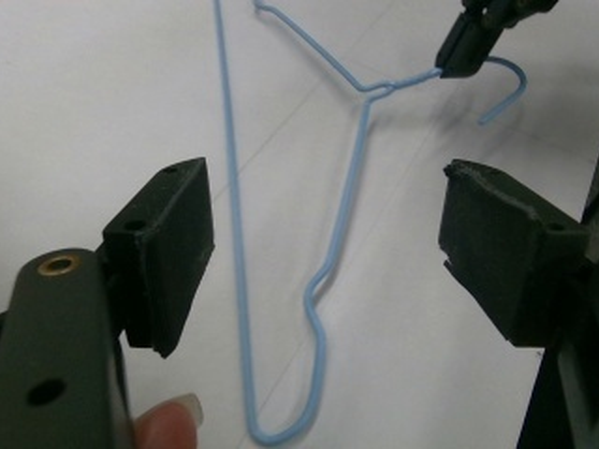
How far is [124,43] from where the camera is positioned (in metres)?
0.330

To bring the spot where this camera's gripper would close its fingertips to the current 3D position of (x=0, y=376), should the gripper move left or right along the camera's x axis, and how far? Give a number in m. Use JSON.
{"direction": "left", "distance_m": 0.045}

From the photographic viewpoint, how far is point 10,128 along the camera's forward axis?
0.278 metres

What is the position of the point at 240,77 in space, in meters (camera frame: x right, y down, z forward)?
(-0.045, -0.113, 0.313)

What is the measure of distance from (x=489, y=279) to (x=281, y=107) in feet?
0.767

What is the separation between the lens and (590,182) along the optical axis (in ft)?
0.881

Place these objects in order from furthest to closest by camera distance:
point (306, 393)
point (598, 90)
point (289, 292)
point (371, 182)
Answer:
point (598, 90)
point (371, 182)
point (289, 292)
point (306, 393)

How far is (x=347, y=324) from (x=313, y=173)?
0.336 ft

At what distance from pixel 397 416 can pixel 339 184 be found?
0.453 feet

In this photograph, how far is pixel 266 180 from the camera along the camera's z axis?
26.2 centimetres

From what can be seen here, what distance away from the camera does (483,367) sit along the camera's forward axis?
0.670ft

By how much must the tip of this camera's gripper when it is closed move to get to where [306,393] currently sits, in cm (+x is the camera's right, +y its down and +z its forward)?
(-0.2, 8.6, 8.8)

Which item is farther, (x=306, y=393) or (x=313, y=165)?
(x=313, y=165)

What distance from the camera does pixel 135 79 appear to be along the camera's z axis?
1.011ft

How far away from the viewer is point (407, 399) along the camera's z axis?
195mm

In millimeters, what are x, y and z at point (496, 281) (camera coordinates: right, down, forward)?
(44, 13, 89)

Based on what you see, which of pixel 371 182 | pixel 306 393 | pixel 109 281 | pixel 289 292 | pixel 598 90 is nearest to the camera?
pixel 109 281

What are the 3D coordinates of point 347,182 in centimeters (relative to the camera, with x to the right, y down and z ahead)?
(3.1, -2.7, 26.1)

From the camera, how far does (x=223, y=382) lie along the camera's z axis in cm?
19.6

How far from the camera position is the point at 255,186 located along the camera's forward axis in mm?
260

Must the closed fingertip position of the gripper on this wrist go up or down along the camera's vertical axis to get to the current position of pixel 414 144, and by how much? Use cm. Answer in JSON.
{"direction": "up", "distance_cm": 5.1}

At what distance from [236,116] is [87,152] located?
103 millimetres

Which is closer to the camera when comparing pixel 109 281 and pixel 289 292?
pixel 109 281

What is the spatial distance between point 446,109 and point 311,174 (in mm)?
120

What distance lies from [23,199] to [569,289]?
0.281 m

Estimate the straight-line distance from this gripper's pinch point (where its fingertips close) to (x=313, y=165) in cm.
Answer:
16.6

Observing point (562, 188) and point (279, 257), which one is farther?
point (562, 188)
